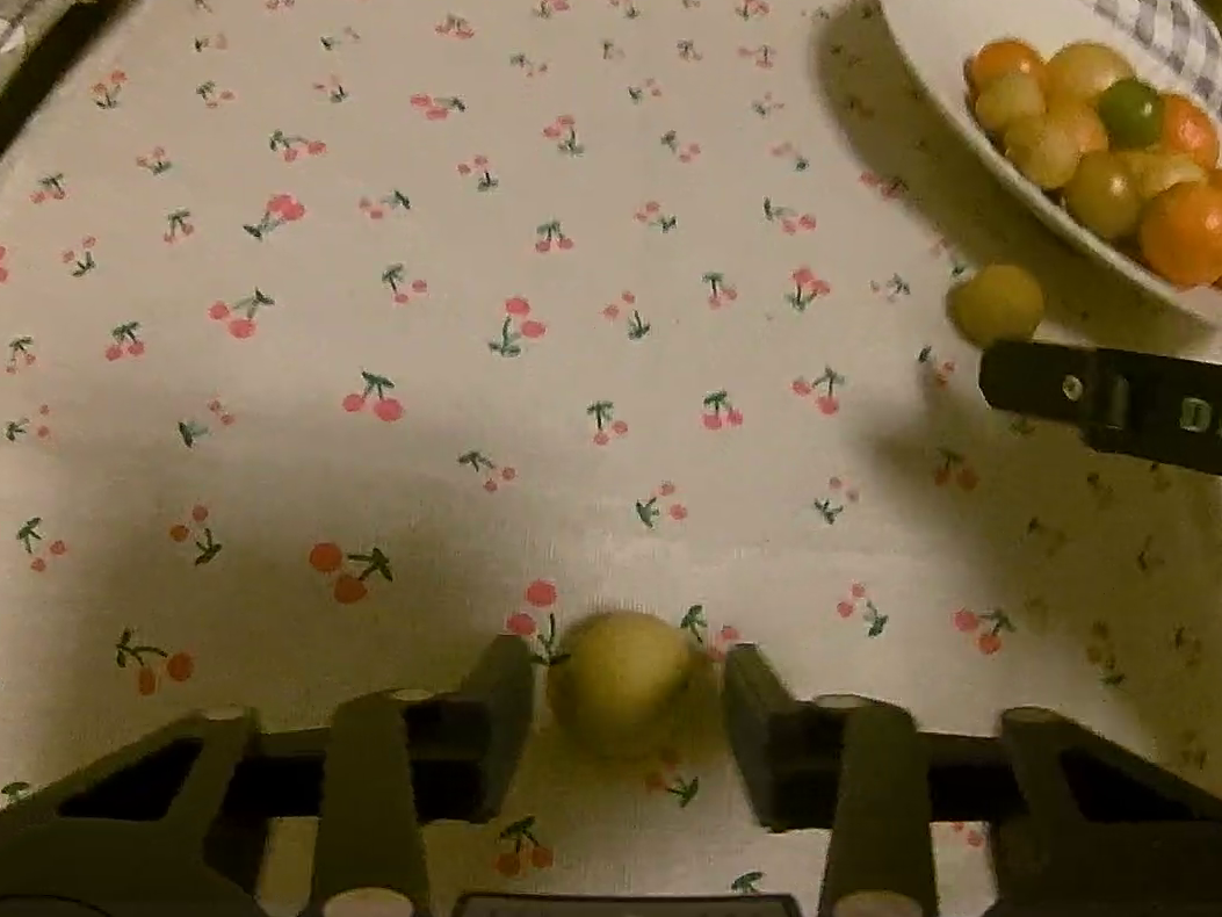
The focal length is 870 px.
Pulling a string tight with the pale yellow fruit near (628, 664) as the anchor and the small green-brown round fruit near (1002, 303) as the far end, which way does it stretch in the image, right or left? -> Right.
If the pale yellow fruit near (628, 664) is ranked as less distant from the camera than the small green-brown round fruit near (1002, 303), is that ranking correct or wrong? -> Correct.
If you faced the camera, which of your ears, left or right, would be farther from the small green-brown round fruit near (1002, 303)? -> Right.
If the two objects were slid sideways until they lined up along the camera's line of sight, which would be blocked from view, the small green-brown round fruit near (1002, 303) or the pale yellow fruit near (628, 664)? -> The small green-brown round fruit.
